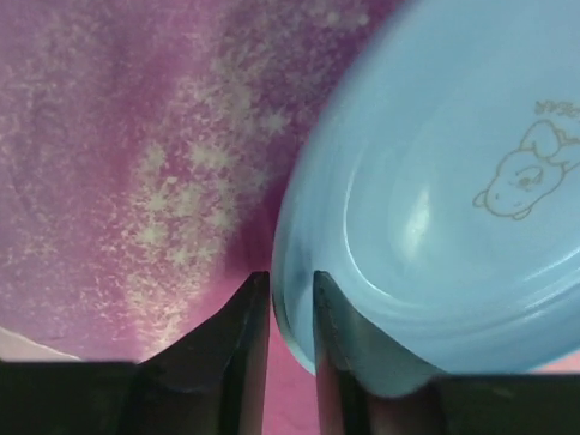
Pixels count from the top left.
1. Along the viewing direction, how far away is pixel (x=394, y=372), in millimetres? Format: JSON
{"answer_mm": 73}
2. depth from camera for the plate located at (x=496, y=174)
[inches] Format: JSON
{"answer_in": 6.1}
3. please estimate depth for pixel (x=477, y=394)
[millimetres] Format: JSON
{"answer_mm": 32}
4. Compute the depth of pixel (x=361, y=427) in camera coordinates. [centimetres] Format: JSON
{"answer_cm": 5.3}
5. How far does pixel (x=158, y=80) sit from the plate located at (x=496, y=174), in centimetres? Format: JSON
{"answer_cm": 10.9}
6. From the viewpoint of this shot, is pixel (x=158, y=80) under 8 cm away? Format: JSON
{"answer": false}
